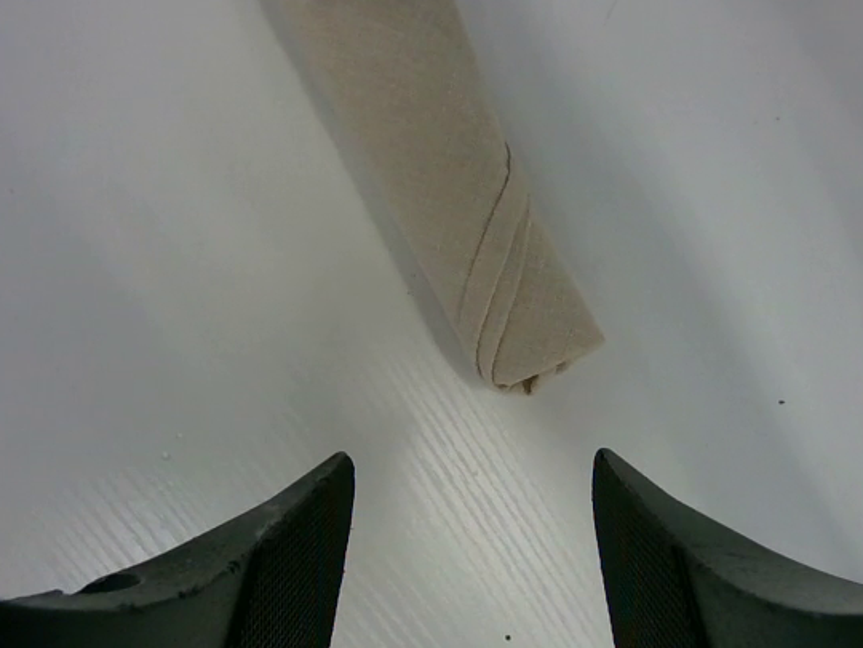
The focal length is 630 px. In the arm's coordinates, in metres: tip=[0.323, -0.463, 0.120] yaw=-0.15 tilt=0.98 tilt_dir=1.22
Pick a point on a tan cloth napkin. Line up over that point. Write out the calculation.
Tan cloth napkin: pixel (389, 58)
Spot straight below the gripper: (398, 446)
Error right in the image ≈ -0.010 m
Error up in the image ≈ 0.133 m
Image right, in the arm's axes = (cos(yaw), sin(yaw)) = (cos(-0.15), sin(-0.15)) = (0.989, -0.149)
Image up, in the arm's axes = (-sin(yaw), cos(yaw)) = (0.149, 0.989)
Move = error right × image right + error up × image up = -0.010 × (0.989, -0.149) + 0.133 × (0.149, 0.989) = (0.010, 0.133) m
Goal = tip + move = (0.323, -0.463) + (0.010, 0.133) = (0.333, -0.330) m
Distance to move = √(0.010² + 0.133²) = 0.133 m
Already lined up (within 0.02 m)? 0.133 ≥ 0.02, so no
